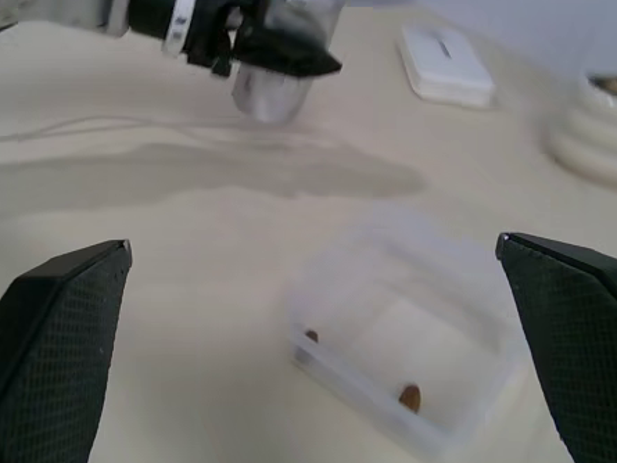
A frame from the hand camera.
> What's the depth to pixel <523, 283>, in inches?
3.9 inches.
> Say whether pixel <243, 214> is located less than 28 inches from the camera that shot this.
Yes.
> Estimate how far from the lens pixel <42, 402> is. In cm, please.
6.4 centimeters.
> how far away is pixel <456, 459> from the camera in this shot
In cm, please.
24.1 centimeters.
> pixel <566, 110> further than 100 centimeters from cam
No.
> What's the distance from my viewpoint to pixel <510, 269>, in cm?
10.3 centimeters.
